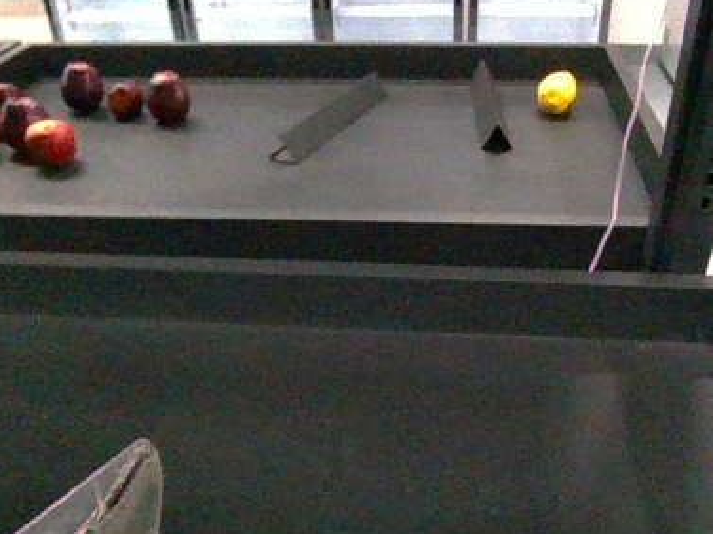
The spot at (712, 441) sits 65.2 centimetres from the camera.
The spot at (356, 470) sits 64.6 centimetres from the camera.
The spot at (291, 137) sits 122.8 centimetres from the camera.
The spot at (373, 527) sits 58.9 centimetres from the camera.
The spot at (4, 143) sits 130.9 centimetres from the camera.
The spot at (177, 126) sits 135.4 centimetres from the camera.
